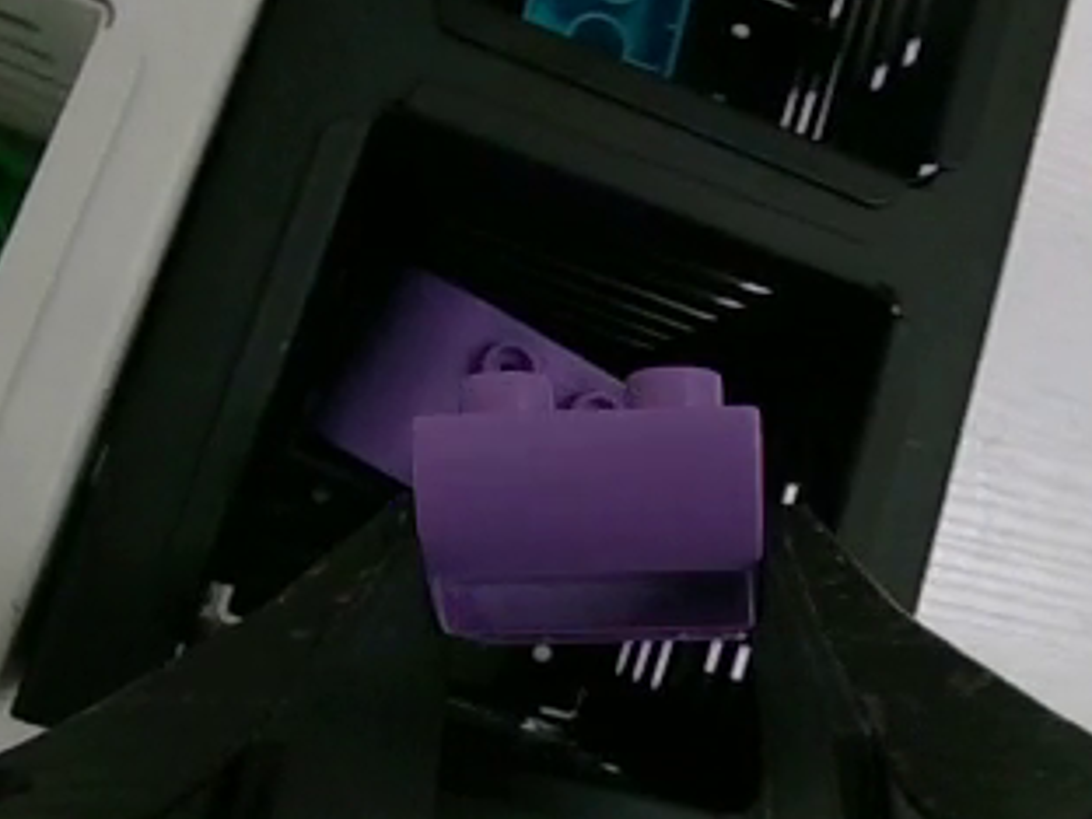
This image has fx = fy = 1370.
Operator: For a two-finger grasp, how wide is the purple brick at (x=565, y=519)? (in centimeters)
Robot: approx. 3.1cm
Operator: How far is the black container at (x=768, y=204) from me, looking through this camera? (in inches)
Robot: approx. 7.4in
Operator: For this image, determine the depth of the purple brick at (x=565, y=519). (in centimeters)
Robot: approx. 12.5cm
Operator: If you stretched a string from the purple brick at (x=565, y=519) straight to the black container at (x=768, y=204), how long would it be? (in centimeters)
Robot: approx. 7.7cm
